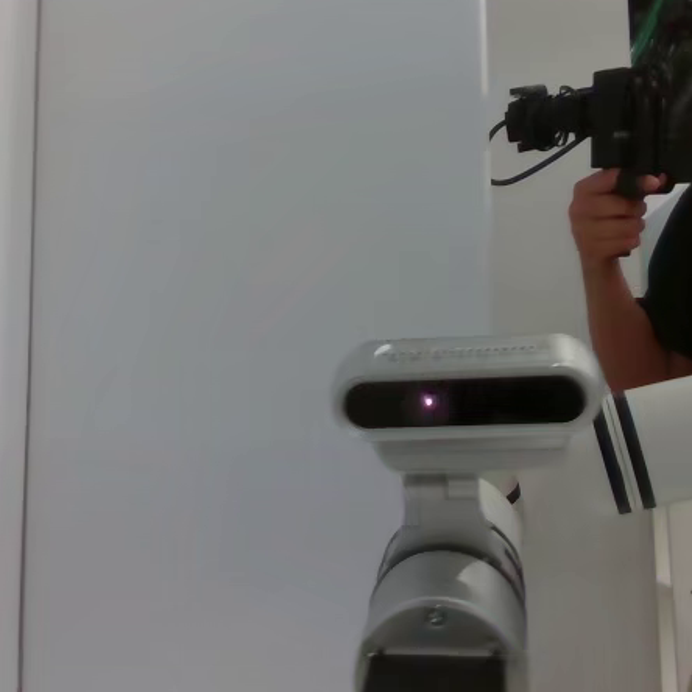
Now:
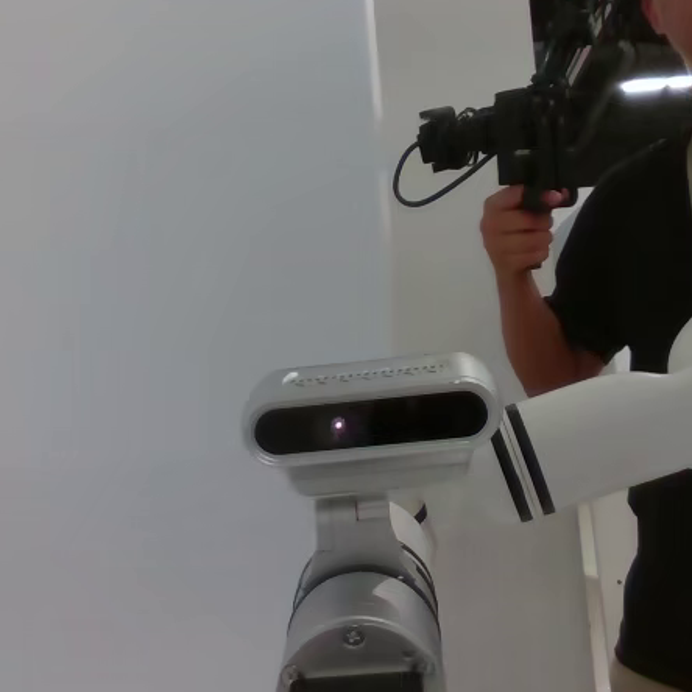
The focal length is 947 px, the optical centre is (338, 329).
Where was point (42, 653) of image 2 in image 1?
[123, 625]
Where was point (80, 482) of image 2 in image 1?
[167, 457]
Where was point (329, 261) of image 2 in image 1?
[428, 248]
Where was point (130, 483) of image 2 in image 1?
[216, 462]
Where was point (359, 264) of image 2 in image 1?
[458, 252]
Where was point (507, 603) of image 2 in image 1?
[575, 606]
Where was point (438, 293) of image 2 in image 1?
[520, 286]
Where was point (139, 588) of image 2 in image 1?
[221, 567]
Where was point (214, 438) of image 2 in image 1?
[302, 422]
